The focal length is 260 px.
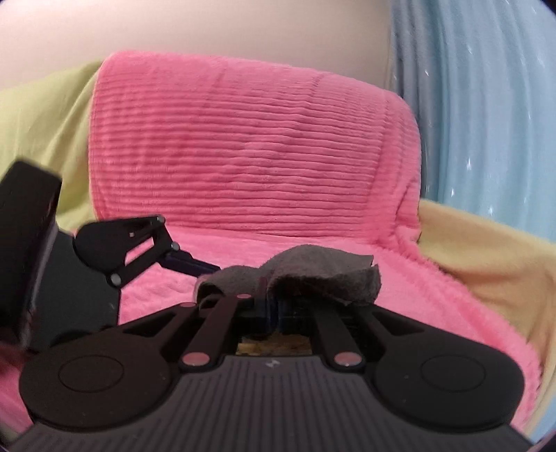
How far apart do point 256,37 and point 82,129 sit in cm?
73.6

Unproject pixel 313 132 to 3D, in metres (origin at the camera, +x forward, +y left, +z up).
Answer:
(0.581, -0.097, 0.211)

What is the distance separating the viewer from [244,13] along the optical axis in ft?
2.622

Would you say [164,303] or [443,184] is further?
[443,184]

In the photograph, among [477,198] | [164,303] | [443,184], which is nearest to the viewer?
[164,303]

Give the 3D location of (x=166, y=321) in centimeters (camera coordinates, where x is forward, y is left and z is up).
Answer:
(7.1, 3.3, -3.1)

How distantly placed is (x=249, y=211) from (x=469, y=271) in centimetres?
50.7

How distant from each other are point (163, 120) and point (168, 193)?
16.5 cm

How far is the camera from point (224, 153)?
54.8cm

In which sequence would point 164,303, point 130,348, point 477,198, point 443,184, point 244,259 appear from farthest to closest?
point 443,184 > point 477,198 > point 244,259 > point 164,303 > point 130,348

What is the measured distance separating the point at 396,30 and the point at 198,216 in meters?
0.998

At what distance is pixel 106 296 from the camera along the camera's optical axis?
0.384ft

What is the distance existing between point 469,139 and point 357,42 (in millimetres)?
707

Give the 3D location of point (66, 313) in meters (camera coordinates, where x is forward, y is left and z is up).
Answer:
(0.091, 0.102, -0.046)

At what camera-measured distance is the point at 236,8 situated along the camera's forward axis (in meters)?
0.785

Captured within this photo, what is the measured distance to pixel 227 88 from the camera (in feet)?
1.733

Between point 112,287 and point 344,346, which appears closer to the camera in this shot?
point 344,346

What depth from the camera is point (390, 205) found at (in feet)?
2.029

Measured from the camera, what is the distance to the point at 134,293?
30.7cm

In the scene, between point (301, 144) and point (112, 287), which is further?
point (301, 144)

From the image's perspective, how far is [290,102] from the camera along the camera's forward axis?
1.845 ft

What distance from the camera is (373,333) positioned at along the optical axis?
0.215 ft

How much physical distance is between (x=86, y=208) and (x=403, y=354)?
73.7 centimetres
